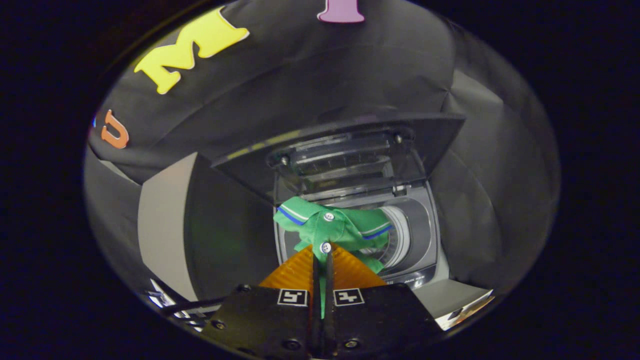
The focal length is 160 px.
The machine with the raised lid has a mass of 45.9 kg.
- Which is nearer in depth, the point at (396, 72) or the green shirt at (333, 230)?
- the green shirt at (333, 230)
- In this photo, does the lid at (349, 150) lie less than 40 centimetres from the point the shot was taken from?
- yep
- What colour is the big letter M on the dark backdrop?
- Yellow.
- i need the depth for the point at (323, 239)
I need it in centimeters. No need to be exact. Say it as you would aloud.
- fourteen centimetres
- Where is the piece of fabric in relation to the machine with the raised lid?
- The fabric is over the opening of the machine, in front of its raised lid.
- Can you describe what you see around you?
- Through a round, wide-angle view, I see my gripper's orange fingers at a green cloth with blue and white trim, over the opening of a grey machine that looks like a top-loading washer. Its dark, see-through lid is raised. Behind it is a dark backdrop with colourful letters, including a yellow M and an orange U.
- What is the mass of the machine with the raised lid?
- 45.9 kg.
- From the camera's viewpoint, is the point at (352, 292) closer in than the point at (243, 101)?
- yep
